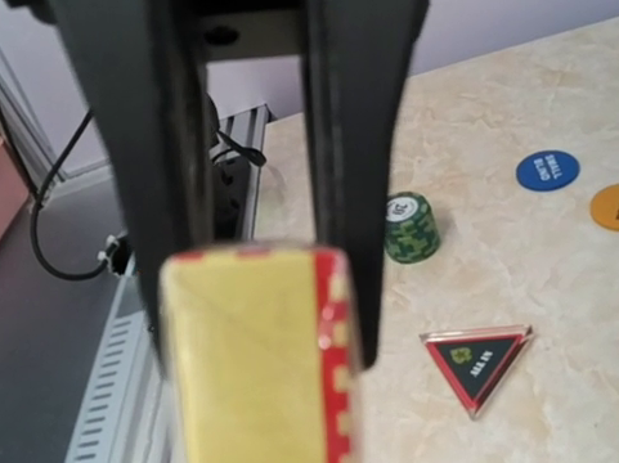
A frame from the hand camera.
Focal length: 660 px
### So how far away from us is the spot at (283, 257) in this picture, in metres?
0.071

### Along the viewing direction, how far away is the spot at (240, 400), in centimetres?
7.1

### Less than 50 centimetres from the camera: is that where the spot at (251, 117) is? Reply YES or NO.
NO

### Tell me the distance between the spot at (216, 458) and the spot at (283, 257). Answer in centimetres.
2.4

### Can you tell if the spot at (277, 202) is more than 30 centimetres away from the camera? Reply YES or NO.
YES

